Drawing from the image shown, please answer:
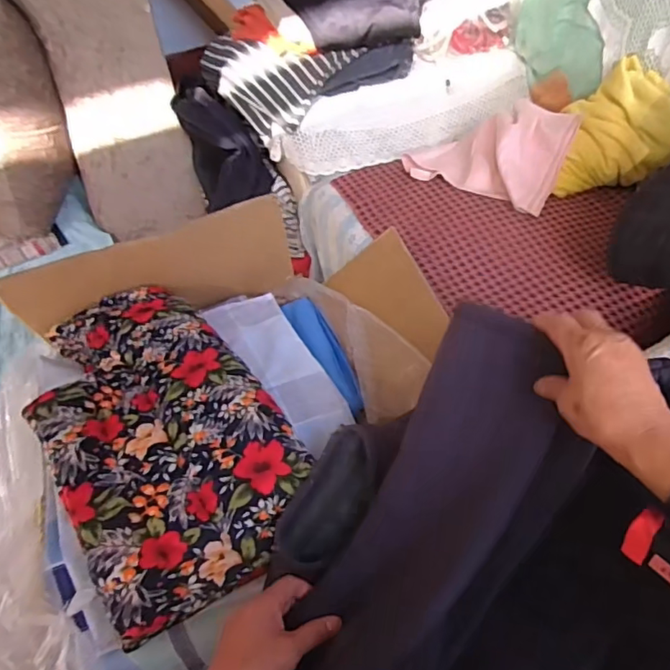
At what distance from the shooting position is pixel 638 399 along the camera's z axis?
33.1 centimetres

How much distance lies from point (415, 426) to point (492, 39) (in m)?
0.923

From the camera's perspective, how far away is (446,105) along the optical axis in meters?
1.096

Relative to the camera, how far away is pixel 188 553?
484 mm

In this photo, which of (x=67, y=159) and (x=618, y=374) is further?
(x=67, y=159)

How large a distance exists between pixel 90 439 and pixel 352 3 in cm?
84.7

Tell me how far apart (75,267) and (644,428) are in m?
0.704

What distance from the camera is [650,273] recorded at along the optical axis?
0.611 metres

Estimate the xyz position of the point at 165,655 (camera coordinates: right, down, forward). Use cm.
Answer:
(-16.1, 31.2, 49.0)

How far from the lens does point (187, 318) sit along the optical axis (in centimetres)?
71.4

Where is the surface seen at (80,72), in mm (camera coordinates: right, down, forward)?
(-411, -424, 1054)

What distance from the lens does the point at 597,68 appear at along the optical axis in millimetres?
968

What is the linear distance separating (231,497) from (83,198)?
884mm

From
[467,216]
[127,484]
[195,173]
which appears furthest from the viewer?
[195,173]

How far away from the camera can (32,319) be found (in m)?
0.785

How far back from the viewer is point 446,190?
0.937m

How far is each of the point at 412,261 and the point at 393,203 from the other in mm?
176

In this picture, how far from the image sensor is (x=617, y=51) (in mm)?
924

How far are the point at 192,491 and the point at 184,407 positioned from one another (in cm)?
10.3

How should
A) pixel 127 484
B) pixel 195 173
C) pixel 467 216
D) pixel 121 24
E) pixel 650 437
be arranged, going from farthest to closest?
pixel 195 173
pixel 121 24
pixel 467 216
pixel 127 484
pixel 650 437

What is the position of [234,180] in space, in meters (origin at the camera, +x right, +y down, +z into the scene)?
(-0.179, -0.283, 1.124)

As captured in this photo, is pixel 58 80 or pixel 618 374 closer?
pixel 618 374

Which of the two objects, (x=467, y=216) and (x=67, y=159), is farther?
(x=67, y=159)
